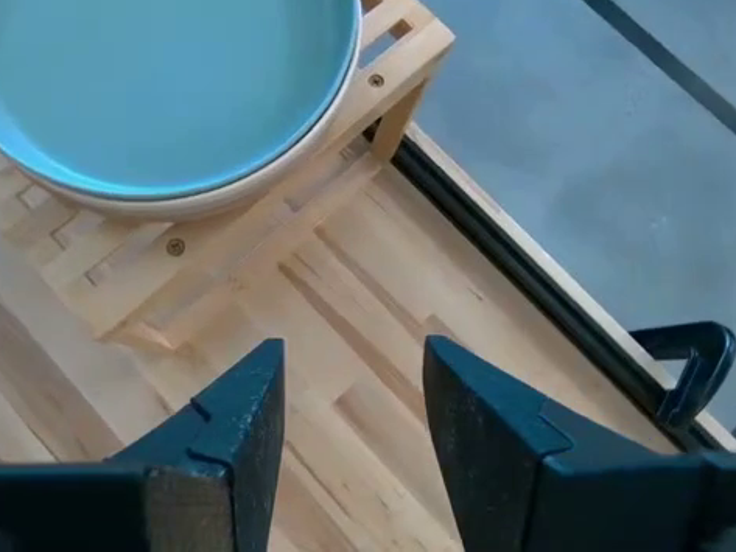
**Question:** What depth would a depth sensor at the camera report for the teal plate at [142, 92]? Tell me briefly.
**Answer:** The teal plate lies at roughly 23.9cm from the camera.

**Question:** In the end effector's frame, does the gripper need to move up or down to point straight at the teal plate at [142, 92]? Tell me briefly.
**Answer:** Go up.

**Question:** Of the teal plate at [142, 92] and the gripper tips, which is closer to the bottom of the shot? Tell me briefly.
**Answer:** The gripper tips are nearer the bottom of the shot than the teal plate at [142, 92].

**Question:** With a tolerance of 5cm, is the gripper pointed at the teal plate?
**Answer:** Nope.

